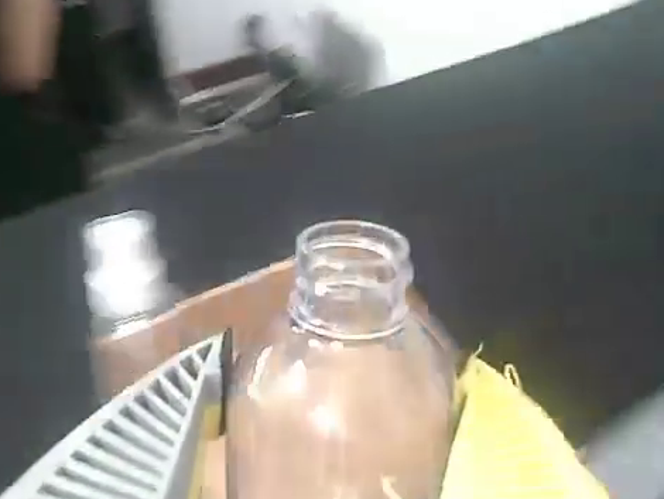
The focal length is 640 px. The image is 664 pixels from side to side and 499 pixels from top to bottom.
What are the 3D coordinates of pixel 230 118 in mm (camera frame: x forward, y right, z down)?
(1573, -251, -327)

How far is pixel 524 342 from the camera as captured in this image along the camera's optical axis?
15.47 inches

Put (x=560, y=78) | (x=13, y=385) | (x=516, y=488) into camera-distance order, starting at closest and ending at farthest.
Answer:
(x=516, y=488), (x=13, y=385), (x=560, y=78)

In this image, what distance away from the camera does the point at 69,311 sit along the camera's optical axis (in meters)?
0.419

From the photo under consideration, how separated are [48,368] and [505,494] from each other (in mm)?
361

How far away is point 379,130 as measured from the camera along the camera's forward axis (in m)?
0.541

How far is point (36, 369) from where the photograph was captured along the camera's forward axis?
388mm

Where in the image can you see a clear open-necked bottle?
(349, 365)

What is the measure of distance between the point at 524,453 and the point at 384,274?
1.33 inches

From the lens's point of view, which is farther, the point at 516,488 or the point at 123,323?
the point at 123,323

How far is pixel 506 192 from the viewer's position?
482 mm

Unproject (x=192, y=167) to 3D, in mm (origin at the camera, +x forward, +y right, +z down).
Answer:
(519, -114, -67)

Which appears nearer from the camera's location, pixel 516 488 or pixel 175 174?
pixel 516 488

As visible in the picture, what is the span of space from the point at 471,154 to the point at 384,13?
0.704 metres

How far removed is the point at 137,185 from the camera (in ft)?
1.660

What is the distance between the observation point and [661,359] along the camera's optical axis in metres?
0.383

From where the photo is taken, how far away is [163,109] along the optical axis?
1.627m

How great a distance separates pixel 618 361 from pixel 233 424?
326 millimetres
